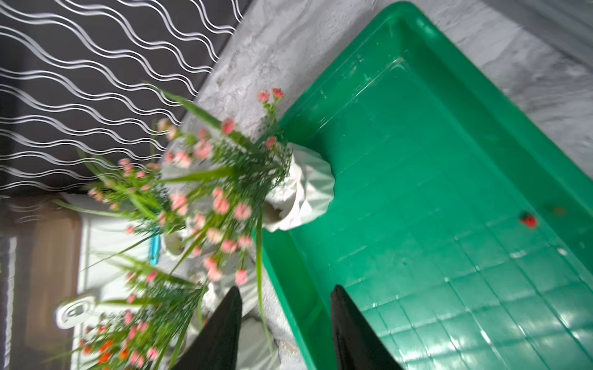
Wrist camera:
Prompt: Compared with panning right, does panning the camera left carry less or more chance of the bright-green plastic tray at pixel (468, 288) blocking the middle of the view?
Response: Less

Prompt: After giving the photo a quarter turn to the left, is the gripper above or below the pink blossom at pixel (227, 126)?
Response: Above

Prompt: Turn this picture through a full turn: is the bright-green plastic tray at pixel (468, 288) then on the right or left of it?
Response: Right

